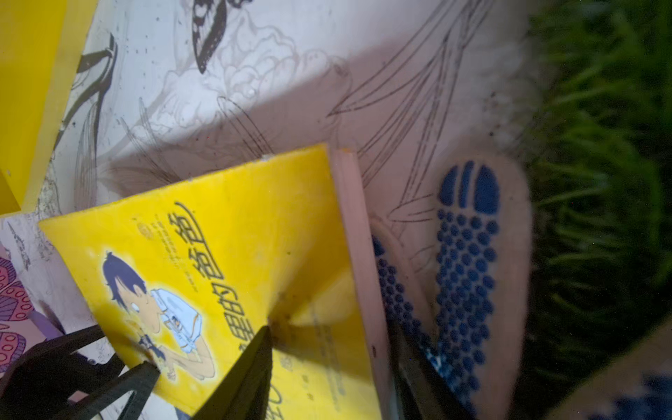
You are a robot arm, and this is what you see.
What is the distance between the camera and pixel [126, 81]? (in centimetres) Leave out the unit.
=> 15.1
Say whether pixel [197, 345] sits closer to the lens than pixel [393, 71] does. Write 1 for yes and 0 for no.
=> 0
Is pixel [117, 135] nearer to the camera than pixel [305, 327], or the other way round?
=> pixel [305, 327]
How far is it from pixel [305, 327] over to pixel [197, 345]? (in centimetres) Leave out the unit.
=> 7.9
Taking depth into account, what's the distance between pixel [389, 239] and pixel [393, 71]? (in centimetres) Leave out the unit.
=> 5.6
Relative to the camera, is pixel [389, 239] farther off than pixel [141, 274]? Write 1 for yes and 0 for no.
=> 0
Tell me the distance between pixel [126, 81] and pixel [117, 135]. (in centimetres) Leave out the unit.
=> 4.2
